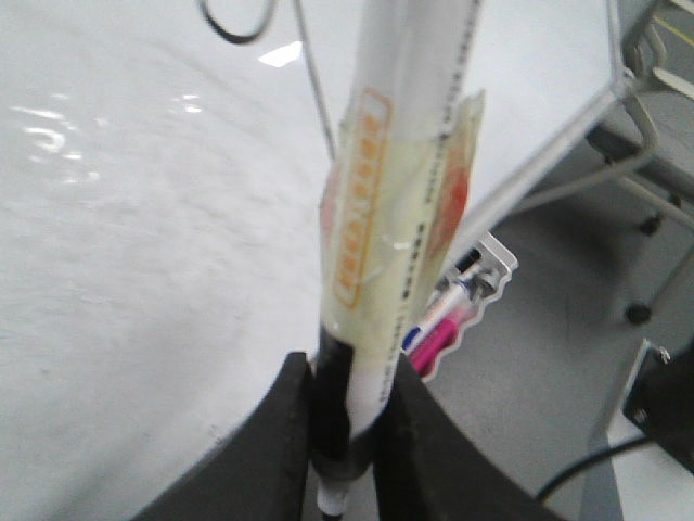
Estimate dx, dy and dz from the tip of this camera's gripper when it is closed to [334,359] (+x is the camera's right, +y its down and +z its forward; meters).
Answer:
(-0.002, -0.014, -0.031)

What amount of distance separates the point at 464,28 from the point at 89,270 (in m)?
0.14

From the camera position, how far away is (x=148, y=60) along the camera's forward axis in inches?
6.83

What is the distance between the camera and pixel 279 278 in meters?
0.22

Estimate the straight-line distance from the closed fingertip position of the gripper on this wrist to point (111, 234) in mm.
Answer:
98

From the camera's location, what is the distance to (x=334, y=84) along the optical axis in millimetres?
237

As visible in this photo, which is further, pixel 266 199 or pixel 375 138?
pixel 266 199

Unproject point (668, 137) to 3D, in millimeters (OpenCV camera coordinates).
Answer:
(786, -248, 1323)

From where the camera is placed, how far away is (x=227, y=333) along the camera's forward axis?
206 mm

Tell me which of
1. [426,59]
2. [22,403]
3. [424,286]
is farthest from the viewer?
[22,403]

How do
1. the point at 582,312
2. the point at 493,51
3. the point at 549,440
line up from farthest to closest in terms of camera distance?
the point at 582,312 > the point at 549,440 > the point at 493,51

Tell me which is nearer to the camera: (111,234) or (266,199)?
(111,234)

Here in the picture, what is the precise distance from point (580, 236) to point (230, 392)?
1.82 meters

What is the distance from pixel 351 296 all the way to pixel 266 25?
16.0 centimetres

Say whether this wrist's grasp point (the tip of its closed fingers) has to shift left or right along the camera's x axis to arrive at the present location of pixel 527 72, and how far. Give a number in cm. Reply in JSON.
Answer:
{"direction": "right", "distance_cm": 12.6}

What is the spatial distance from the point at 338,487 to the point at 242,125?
0.461ft

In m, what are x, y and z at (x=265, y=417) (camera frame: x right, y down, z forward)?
(-0.013, 0.028, 0.085)

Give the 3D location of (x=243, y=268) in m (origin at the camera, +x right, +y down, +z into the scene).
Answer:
(-0.041, 0.012, 0.208)

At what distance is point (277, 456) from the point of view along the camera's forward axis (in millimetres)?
74

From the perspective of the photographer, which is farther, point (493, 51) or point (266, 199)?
point (493, 51)

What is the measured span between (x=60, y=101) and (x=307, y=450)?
125 mm

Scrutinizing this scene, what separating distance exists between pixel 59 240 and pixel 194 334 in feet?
0.19

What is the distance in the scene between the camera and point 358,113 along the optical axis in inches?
2.62

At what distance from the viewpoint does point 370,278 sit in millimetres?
75

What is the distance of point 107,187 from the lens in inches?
6.60

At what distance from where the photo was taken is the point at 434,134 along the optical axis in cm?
6.5

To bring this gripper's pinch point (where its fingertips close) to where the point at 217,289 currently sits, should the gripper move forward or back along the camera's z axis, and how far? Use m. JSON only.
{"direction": "forward", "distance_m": 0.084}
